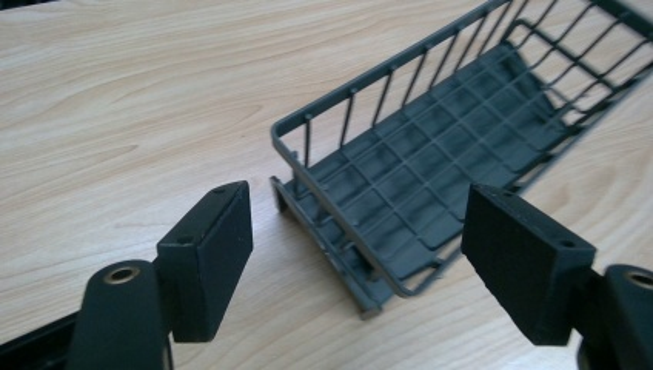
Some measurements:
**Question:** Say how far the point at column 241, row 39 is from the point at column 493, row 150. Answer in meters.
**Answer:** Straight line: 0.236 meters.

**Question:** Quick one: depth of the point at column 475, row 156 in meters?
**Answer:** Its depth is about 0.249 meters.

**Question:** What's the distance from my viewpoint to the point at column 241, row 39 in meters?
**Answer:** I'd estimate 0.304 meters.

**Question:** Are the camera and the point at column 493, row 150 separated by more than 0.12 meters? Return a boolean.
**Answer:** True

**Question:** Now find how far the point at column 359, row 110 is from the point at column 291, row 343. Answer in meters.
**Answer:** About 0.184 meters apart.

